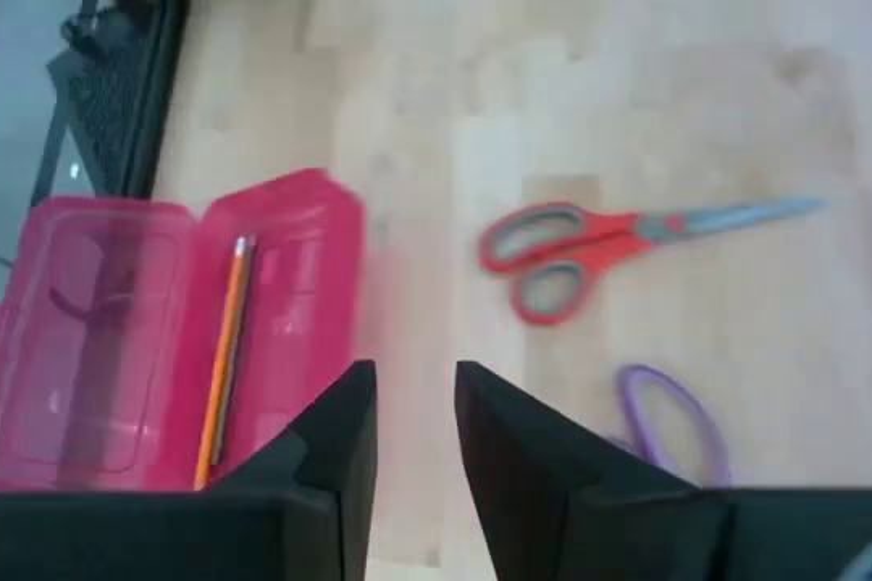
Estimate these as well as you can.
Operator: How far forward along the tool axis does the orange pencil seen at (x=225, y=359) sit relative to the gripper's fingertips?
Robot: 22.9 cm
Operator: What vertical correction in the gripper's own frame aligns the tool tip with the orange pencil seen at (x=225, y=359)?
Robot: down by 11.0 cm
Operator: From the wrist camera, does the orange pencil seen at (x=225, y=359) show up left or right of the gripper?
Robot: left
